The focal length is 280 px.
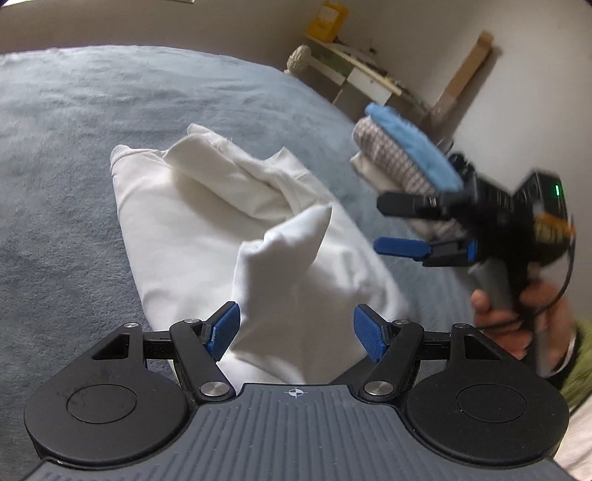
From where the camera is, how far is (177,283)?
196 mm

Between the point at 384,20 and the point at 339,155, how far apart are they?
5.389ft

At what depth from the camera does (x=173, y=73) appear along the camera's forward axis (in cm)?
47.9

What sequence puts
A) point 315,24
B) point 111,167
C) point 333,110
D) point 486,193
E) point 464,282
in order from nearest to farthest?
point 486,193 < point 111,167 < point 464,282 < point 333,110 < point 315,24

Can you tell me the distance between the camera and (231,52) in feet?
4.128

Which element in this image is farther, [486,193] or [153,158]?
[153,158]

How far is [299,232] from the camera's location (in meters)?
0.176

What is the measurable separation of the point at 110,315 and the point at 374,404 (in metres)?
0.186

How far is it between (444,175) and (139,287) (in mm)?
506

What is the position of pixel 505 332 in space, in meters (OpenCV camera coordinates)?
(0.187, 0.082, 0.186)

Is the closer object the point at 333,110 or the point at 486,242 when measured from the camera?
the point at 486,242

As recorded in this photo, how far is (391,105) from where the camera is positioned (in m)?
1.199

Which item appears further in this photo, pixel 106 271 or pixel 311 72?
pixel 311 72

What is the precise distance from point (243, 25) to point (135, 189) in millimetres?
1472

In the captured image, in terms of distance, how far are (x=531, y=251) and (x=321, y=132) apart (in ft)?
1.722

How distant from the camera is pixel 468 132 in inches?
50.89

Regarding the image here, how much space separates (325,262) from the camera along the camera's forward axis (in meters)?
0.307

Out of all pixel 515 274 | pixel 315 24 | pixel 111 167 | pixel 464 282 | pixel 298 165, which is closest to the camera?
pixel 515 274

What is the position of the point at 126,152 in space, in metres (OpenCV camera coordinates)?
(-0.189, -0.099, 0.252)

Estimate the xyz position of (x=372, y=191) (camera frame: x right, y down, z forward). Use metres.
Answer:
(0.143, -0.096, 0.510)

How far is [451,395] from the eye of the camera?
53 mm

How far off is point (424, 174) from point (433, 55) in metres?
1.444

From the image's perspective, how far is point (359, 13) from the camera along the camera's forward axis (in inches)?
53.34
